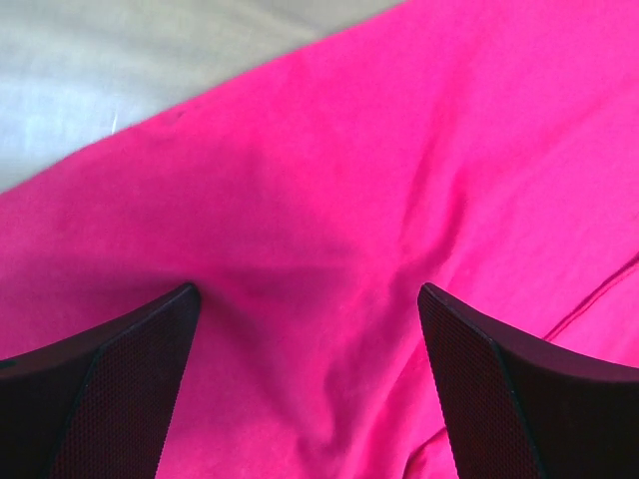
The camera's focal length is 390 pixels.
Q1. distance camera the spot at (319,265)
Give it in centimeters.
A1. 16.7

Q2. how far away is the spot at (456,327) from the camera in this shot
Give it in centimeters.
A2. 10.8

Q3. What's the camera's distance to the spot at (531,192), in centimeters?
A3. 21.3

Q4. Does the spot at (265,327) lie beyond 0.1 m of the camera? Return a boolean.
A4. true

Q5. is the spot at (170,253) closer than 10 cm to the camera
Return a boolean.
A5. false

